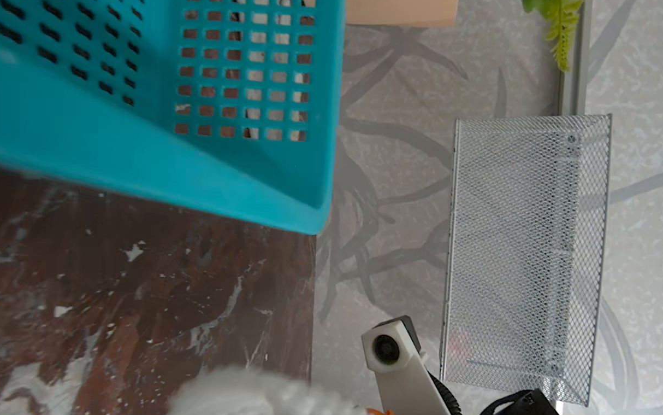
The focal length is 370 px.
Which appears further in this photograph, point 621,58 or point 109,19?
point 621,58

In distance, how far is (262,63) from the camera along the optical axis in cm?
21.5

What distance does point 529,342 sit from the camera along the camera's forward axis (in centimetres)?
58.4

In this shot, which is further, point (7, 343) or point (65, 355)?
point (65, 355)

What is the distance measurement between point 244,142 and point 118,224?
3.15 inches

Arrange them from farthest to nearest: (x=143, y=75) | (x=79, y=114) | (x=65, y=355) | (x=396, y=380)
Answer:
(x=396, y=380) → (x=143, y=75) → (x=65, y=355) → (x=79, y=114)

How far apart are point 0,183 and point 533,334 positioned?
657mm

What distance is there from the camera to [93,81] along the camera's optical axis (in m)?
0.170

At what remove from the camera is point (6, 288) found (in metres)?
0.134

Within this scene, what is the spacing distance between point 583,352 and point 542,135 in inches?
11.09

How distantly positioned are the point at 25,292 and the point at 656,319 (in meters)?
0.758

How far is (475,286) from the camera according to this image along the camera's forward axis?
0.610m

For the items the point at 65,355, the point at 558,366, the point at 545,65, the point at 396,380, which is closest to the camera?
the point at 65,355

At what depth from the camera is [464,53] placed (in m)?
0.636

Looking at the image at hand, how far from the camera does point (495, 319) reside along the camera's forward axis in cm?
60.1

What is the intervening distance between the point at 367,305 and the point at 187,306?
17.73 inches

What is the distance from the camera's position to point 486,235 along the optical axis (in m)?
0.611

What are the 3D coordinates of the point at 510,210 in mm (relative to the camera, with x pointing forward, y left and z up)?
(600, -279, -7)

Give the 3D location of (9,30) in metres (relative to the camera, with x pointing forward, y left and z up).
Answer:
(0.134, 0.122, 0.062)

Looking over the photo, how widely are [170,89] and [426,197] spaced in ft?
1.648

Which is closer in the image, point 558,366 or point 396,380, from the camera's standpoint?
point 396,380

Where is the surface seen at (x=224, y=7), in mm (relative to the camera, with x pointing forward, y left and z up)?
(219, 64, 109)

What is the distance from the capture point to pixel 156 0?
21.1cm
